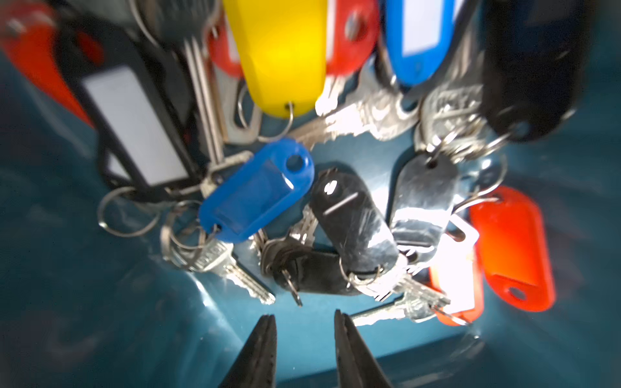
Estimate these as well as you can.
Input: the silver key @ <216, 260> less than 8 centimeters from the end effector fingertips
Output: Yes
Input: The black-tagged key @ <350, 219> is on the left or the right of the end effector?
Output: Right
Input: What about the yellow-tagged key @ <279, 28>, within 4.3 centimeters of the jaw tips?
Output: No
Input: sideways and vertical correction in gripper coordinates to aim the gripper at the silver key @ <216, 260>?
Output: 3.8 centimeters left, 2.5 centimeters up
